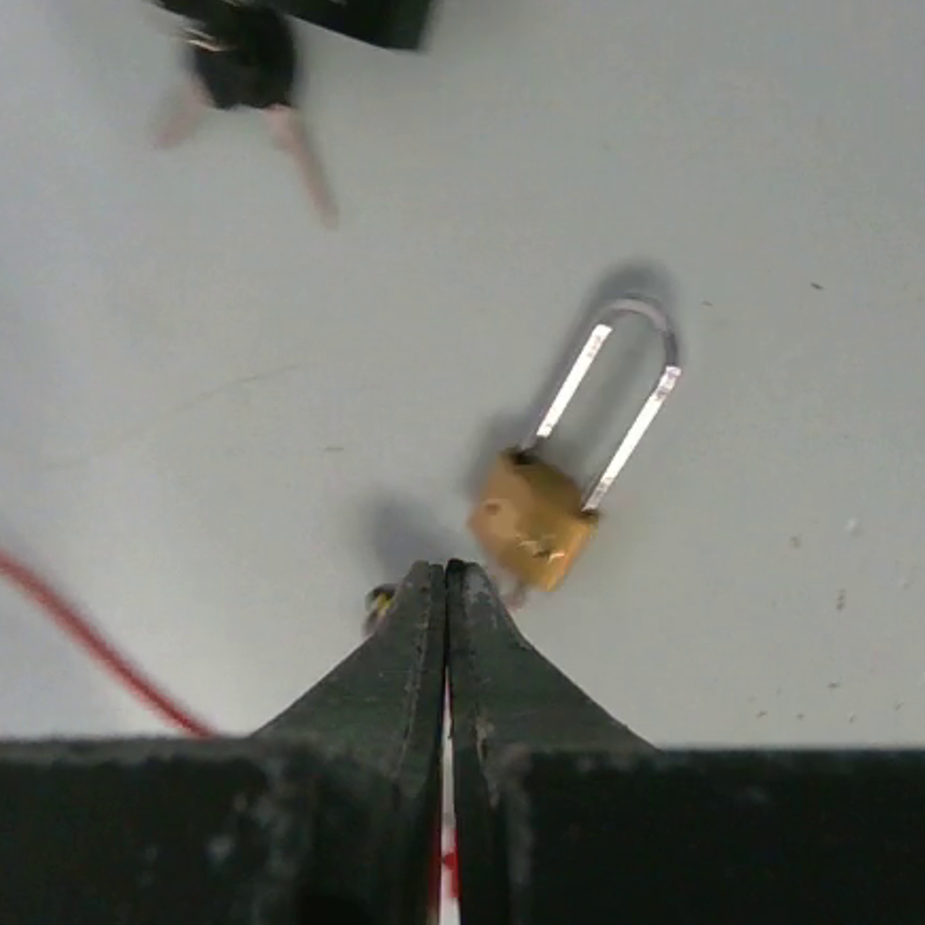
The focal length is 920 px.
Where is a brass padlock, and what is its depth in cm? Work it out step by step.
Pixel: (535, 514)
Edges: (505, 568), (651, 302)
Size in the image = √((651 − 505)² + (568 − 302)²) = 303 px
Actual size ≈ 7.7 cm
Depth = focal length × actual size / size in the image = 920 × 7.7 / 303 = 23.4 cm
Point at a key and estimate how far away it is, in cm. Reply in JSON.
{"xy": [242, 39], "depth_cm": 21.0}
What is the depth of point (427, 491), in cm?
25.7
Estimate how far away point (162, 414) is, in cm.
29.6
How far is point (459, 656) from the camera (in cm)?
10.3
